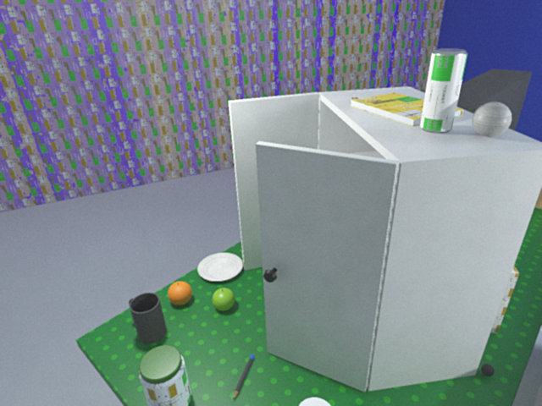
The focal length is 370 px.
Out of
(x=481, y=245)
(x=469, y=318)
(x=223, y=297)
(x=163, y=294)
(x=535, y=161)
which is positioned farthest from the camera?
(x=163, y=294)

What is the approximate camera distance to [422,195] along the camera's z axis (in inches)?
22.58

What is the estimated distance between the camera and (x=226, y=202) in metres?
2.956

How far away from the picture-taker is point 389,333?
0.716m

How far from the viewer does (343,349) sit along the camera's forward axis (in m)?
0.762

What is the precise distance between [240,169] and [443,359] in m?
0.654

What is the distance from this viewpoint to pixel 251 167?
1008 mm

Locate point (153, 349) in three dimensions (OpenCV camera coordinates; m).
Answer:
(-0.241, 0.302, 0.758)

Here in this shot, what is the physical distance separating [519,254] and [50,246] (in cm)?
264.4

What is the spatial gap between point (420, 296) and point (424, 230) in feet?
0.485

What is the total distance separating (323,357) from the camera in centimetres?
80.2

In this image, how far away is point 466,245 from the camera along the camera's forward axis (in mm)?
635

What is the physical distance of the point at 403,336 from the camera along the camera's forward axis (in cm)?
72.5

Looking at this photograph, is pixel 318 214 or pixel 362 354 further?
pixel 362 354

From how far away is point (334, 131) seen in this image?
101.2cm

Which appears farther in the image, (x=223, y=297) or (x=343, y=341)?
(x=223, y=297)

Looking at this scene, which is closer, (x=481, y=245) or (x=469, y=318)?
(x=481, y=245)

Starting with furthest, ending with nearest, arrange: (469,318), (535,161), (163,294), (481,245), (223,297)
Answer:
1. (163,294)
2. (223,297)
3. (469,318)
4. (481,245)
5. (535,161)

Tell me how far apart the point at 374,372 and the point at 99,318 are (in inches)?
62.80

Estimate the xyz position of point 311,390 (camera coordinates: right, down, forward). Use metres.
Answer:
(0.088, 0.408, 0.801)

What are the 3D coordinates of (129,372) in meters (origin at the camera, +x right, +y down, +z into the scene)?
(-0.328, 0.395, 0.857)

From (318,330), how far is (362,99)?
0.517 meters

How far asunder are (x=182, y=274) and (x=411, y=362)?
1638 mm
